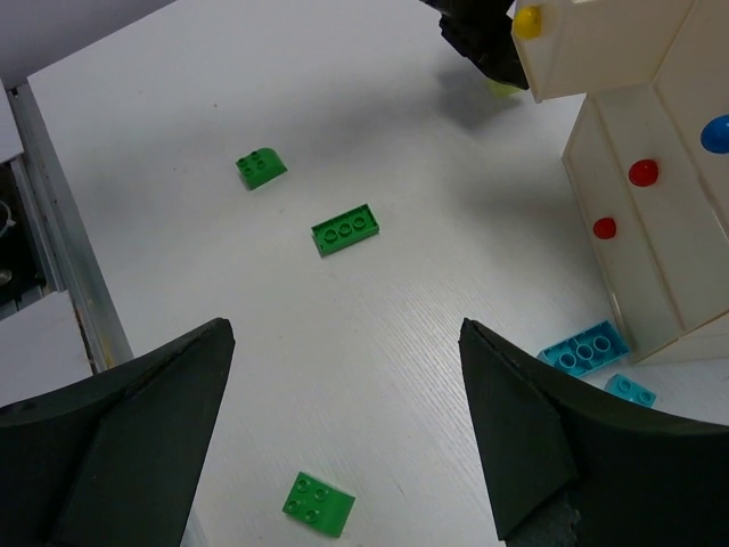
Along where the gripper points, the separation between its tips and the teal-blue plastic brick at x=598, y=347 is 4in.
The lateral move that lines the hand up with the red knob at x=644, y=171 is 8in to the right.
